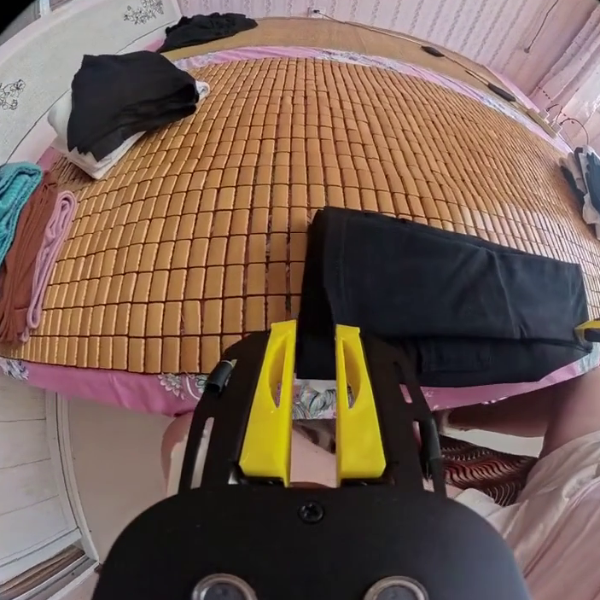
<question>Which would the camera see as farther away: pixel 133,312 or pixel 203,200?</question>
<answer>pixel 203,200</answer>
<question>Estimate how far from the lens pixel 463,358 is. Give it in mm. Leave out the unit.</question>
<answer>213</answer>
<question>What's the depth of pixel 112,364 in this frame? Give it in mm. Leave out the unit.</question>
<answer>227</answer>
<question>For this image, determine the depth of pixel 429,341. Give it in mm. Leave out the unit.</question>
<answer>219</answer>
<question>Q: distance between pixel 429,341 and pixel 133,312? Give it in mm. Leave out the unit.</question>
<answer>328</answer>
